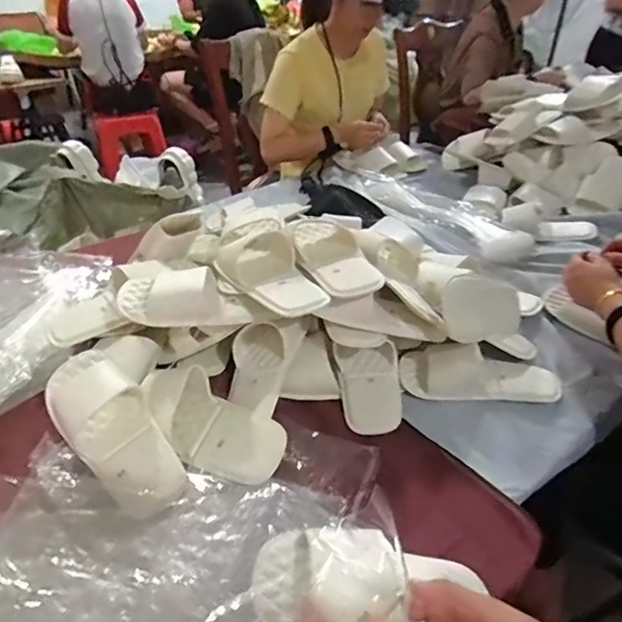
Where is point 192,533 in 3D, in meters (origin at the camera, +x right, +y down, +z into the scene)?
(-0.126, 0.237, 0.535)

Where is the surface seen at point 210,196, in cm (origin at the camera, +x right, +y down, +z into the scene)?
(-44.9, -51.3, 225.1)

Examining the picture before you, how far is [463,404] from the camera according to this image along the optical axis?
69.4 centimetres

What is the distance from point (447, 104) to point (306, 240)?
46.71 inches

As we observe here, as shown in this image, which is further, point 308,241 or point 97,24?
point 97,24

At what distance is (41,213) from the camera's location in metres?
1.352

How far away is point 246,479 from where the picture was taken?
597 mm

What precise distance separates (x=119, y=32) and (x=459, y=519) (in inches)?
84.14

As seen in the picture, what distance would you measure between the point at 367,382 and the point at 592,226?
66.5 cm

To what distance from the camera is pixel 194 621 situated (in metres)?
0.473

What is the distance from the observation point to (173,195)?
1291 mm

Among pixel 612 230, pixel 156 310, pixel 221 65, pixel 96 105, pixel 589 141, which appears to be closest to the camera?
pixel 156 310

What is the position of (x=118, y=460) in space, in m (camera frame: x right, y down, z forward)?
(-0.227, 0.177, 0.593)

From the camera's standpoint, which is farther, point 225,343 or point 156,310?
point 225,343

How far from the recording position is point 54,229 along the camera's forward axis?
4.520 feet

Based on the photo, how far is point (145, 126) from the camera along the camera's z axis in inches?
86.55

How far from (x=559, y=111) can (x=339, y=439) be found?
3.528 ft

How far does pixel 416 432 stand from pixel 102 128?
6.751 ft

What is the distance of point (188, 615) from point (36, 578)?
0.526 ft

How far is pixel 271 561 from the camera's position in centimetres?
44.6

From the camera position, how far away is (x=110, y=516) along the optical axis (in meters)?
0.556

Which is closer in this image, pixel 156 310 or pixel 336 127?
pixel 156 310

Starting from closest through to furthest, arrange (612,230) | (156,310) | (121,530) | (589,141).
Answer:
(121,530), (156,310), (612,230), (589,141)
